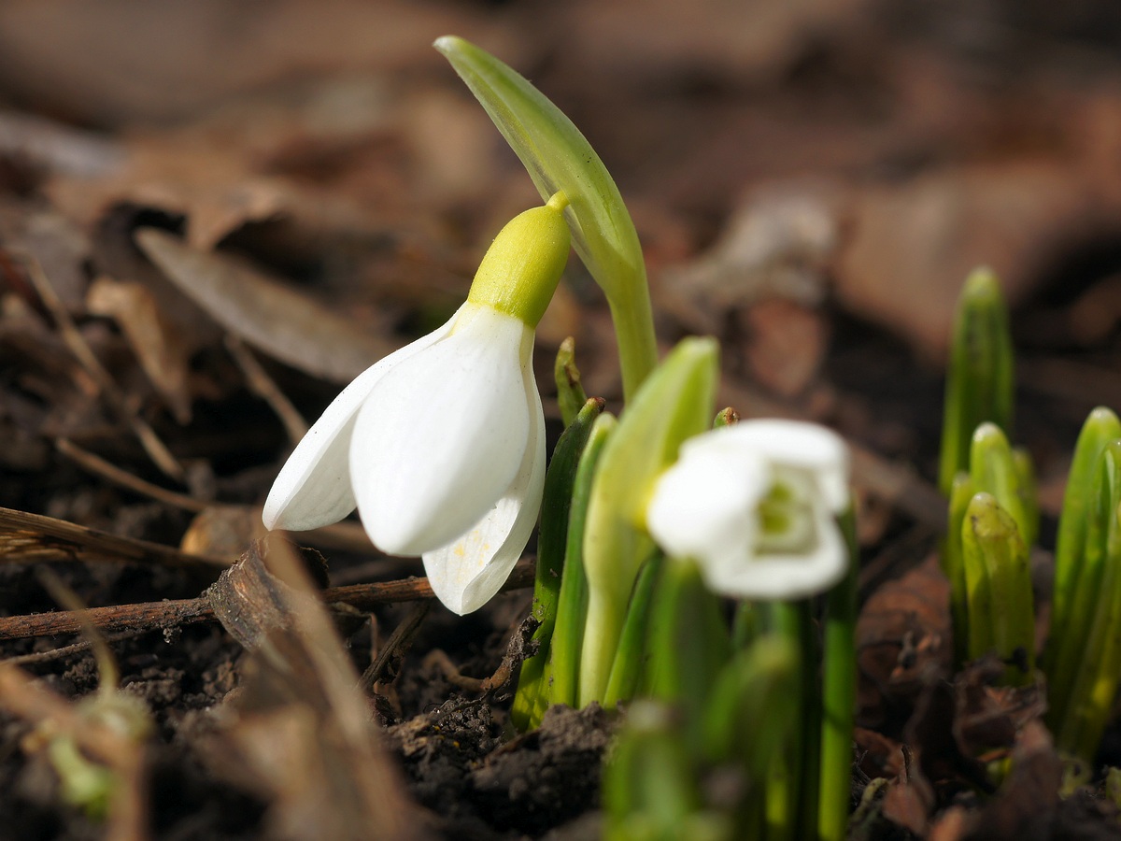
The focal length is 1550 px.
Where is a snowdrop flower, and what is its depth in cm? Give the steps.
Location: (445, 430)
Edges: (381, 548), (562, 197)
Apparent size = √((562 - 381)² + (548 - 197)²) = 395 px
True size ≈ 2.8 cm
Depth = focal length × true size / apparent size = 1550 × 2.8 / 395 = 11.0 cm
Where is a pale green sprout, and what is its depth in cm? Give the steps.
Location: (632, 489)
Edges: (582, 705), (686, 341)
Apparent size = √((686 - 582)² + (705 - 341)²) = 379 px
True size ≈ 2.4 cm
Depth = focal length × true size / apparent size = 1550 × 2.4 / 379 = 9.8 cm
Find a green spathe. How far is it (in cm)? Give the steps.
Location: (581, 190)
Edges: (453, 35), (655, 364)
Apparent size = √((655 - 453)² + (364 - 35)²) = 386 px
True size ≈ 3.0 cm
Depth = focal length × true size / apparent size = 1550 × 3.0 / 386 = 12.0 cm
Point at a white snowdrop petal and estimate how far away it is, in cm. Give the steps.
Location: (442, 434)
Edges: (381, 548), (506, 315)
Apparent size = √((506 - 381)² + (548 - 315)²) = 264 px
True size ≈ 1.8 cm
Depth = focal length × true size / apparent size = 1550 × 1.8 / 264 = 10.6 cm
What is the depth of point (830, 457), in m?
0.090
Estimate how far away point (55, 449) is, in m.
0.147
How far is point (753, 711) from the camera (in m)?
0.090
